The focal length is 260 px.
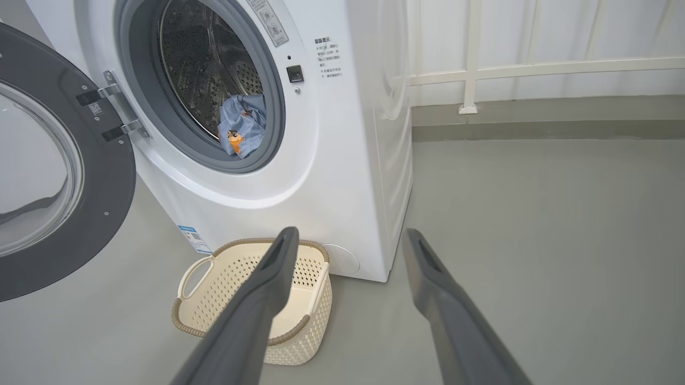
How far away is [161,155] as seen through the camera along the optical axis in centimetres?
56.9

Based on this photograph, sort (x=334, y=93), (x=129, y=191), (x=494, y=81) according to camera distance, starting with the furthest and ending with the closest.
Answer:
(x=494, y=81), (x=129, y=191), (x=334, y=93)

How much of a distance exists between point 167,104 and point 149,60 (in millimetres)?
83

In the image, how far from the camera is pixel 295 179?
0.48 meters

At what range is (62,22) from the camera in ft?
1.35

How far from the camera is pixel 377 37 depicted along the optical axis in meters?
0.38

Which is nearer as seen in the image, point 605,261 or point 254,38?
point 254,38

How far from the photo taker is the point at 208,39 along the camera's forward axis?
62.1 centimetres

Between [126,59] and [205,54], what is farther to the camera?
[205,54]

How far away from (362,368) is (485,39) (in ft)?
3.77

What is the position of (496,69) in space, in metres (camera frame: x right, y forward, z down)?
(0.589, 0.978, -0.463)

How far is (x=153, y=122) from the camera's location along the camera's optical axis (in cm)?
51.5

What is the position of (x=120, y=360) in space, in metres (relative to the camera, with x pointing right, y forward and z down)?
(-0.484, 0.551, 0.372)

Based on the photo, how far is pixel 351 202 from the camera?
17.87 inches

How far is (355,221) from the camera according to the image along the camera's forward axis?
0.48m

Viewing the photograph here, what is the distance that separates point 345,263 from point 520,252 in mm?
390

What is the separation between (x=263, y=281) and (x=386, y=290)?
1.775ft

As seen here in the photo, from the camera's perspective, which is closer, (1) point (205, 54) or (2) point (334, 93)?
(2) point (334, 93)

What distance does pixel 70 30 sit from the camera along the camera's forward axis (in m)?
0.42

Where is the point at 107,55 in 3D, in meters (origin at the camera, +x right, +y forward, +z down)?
(-0.415, 0.447, -0.242)

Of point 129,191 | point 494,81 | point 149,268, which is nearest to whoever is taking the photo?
point 129,191

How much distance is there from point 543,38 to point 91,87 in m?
1.32

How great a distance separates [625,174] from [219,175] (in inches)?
42.56
